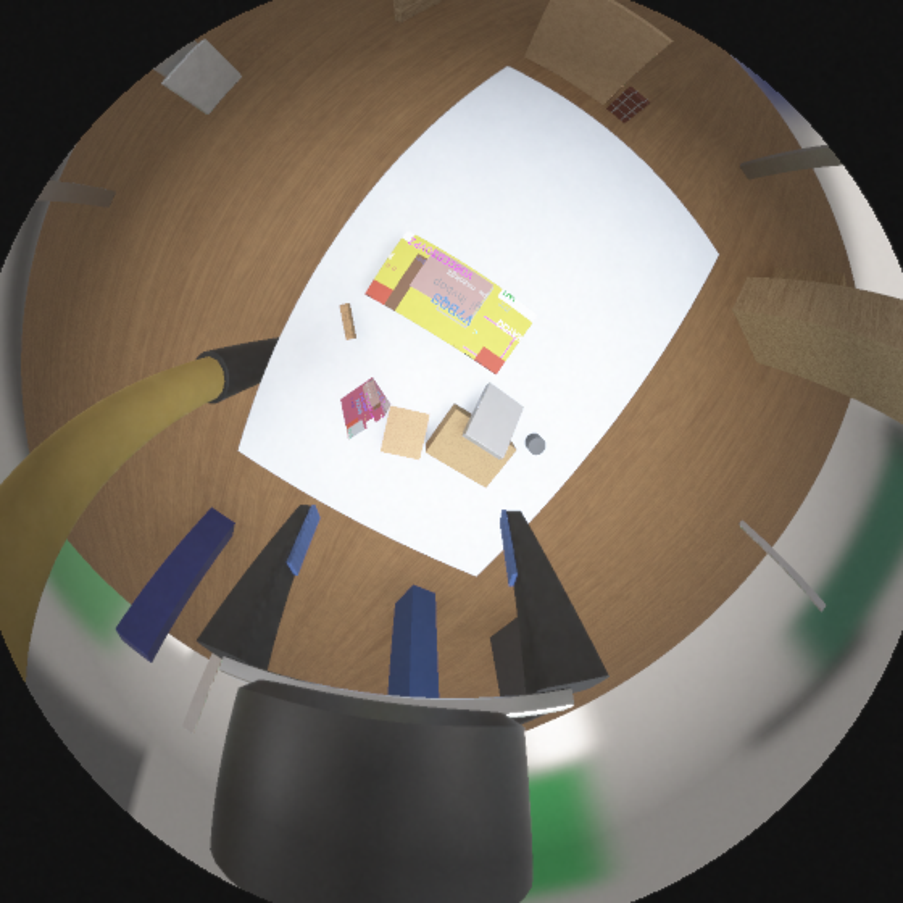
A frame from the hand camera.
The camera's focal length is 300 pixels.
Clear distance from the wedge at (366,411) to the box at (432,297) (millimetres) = 98
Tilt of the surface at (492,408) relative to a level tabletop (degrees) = 37
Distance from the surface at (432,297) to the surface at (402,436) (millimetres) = 205
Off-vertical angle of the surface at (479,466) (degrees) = 90
